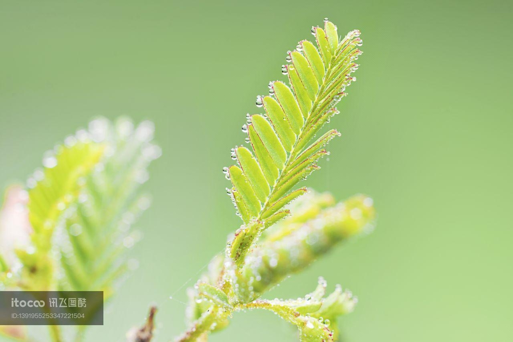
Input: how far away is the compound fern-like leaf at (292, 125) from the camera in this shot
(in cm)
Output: Roughly 10.0 cm
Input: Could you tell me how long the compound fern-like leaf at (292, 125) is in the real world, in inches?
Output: Roughly 1.3 in
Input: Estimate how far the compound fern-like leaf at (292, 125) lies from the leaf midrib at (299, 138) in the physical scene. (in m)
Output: Roughly 0.002 m
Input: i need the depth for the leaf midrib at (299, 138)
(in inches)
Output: Roughly 3.9 in
